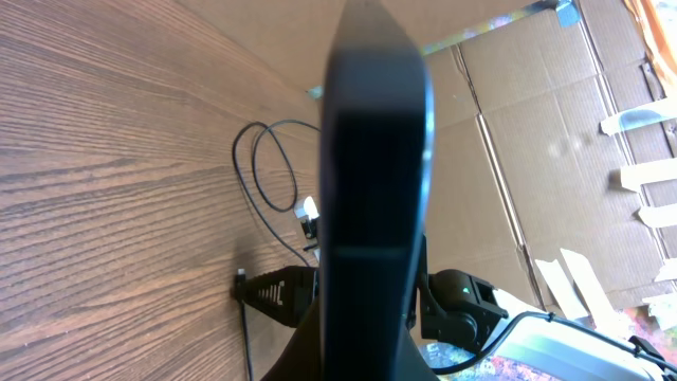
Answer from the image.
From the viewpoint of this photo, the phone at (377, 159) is 4.2 centimetres away.
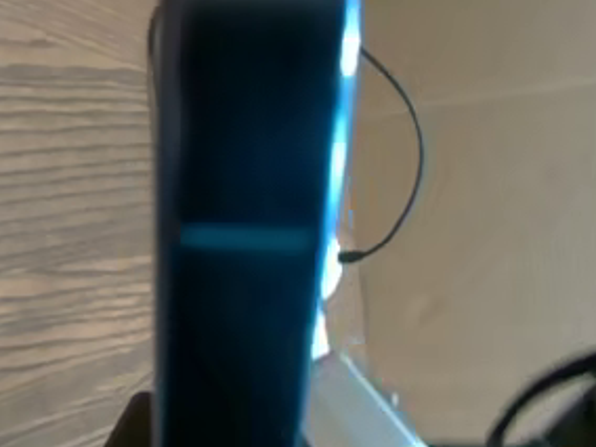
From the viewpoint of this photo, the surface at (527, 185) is 95.2 centimetres away.
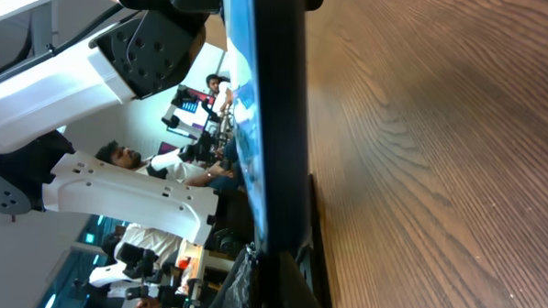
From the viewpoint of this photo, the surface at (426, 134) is 32.0 centimetres away.
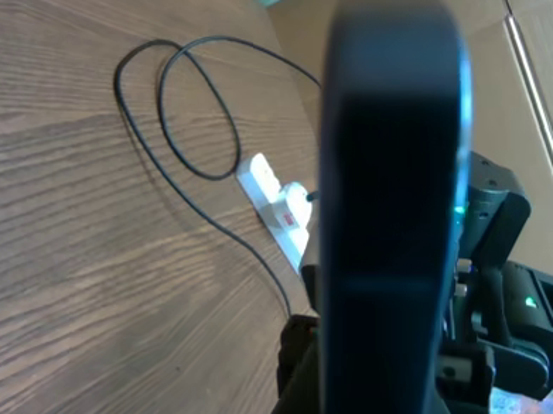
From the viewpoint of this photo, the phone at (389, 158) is 4.1 centimetres away.
